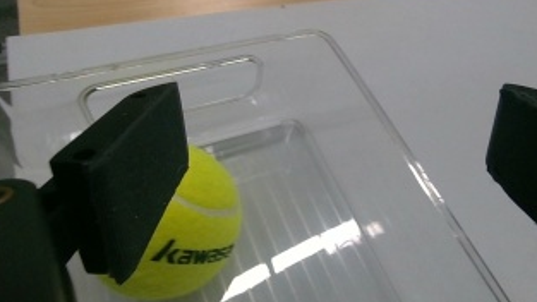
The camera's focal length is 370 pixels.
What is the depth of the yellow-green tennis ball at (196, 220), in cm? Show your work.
True size ≈ 5.9 cm
Edges: (143, 299), (229, 173)
Size in the image = √((229 − 143)² + (299 − 173)²) = 153 px
Depth = focal length × true size ÷ size in the image = 370 × 5.9 ÷ 153 = 14.3 cm
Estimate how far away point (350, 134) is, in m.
0.257
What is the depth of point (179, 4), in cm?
33.4
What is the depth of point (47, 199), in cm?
6.6
